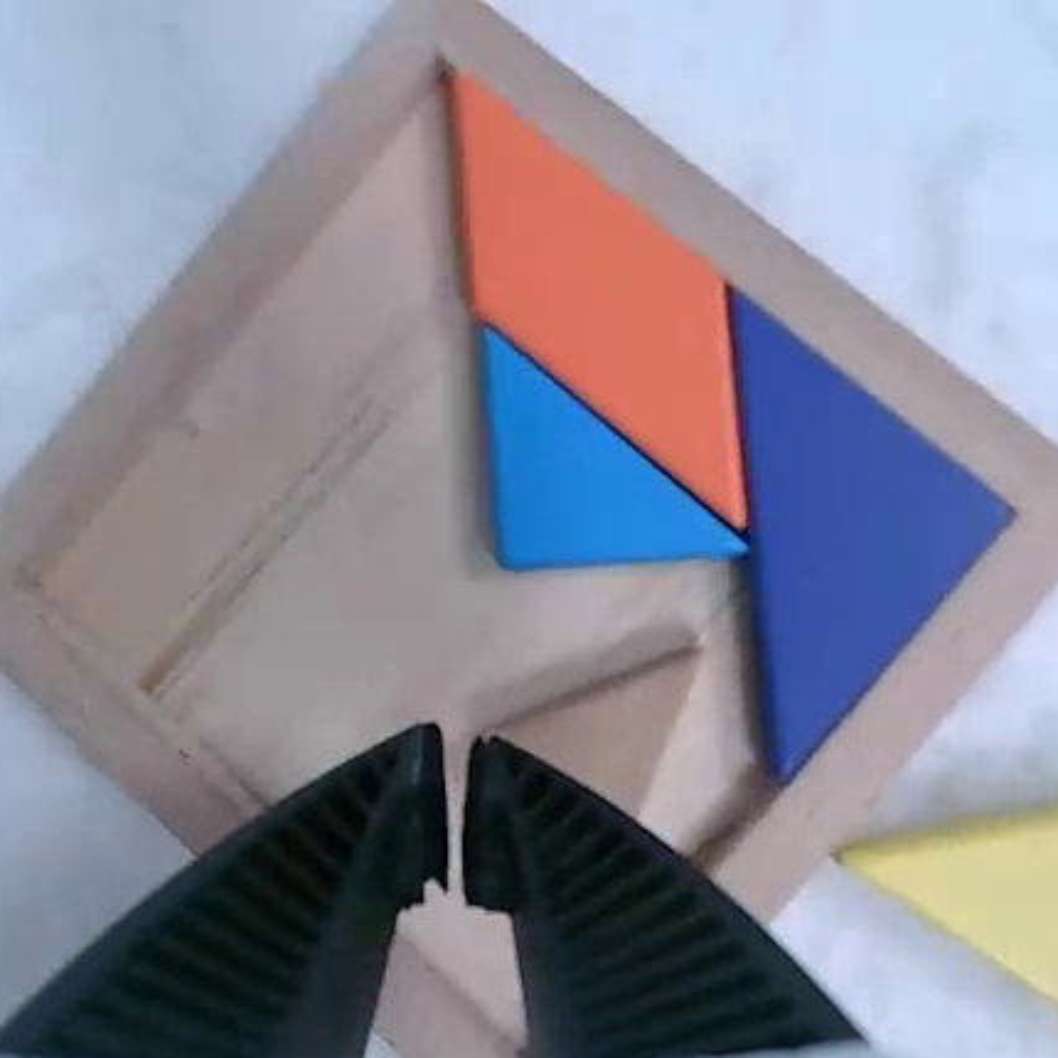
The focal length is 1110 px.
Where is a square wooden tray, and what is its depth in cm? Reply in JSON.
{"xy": [193, 321], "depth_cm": 16.4}
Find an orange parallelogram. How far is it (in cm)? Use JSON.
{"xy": [599, 281], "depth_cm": 15.5}
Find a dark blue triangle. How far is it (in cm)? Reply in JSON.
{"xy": [845, 530], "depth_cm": 14.9}
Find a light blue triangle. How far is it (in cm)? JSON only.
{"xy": [576, 476], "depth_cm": 15.6}
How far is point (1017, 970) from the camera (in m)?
0.150
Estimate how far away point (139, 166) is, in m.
0.163
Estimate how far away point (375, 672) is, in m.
0.163
